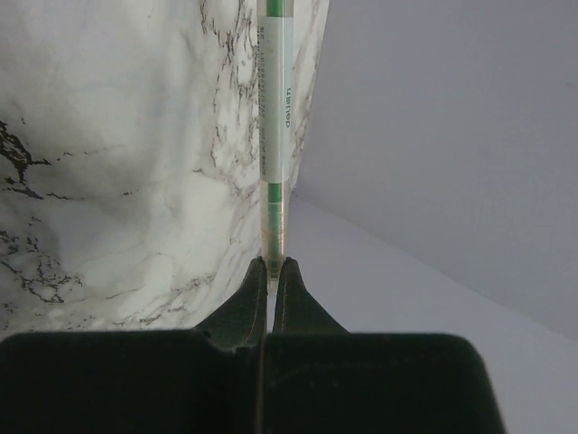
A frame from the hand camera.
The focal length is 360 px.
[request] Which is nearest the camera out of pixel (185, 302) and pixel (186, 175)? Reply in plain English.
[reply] Looks like pixel (186, 175).
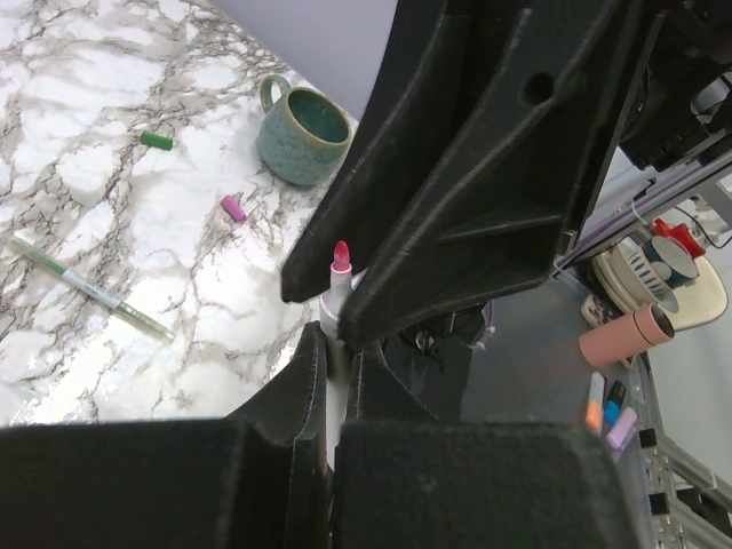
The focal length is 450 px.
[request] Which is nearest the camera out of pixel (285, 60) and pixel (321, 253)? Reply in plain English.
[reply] Looks like pixel (321, 253).
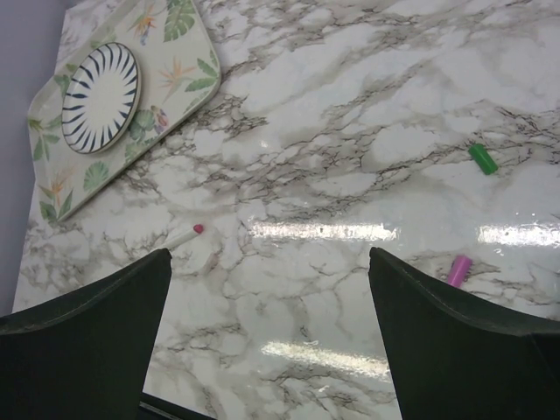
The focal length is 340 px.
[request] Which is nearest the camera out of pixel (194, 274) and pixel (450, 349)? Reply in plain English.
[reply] Looks like pixel (450, 349).
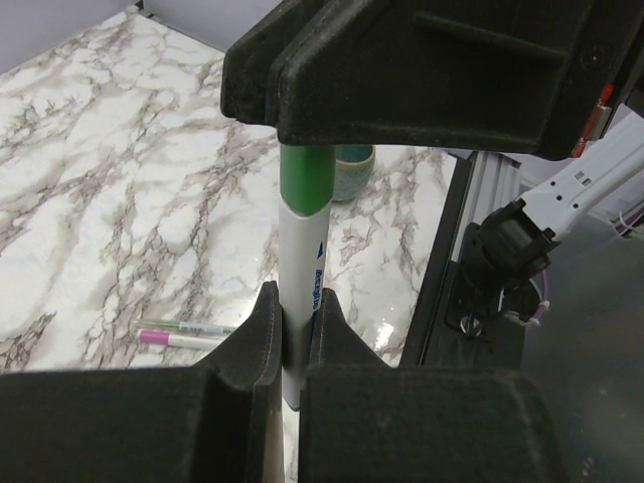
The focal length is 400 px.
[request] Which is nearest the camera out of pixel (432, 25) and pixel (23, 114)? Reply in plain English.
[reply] Looks like pixel (432, 25).
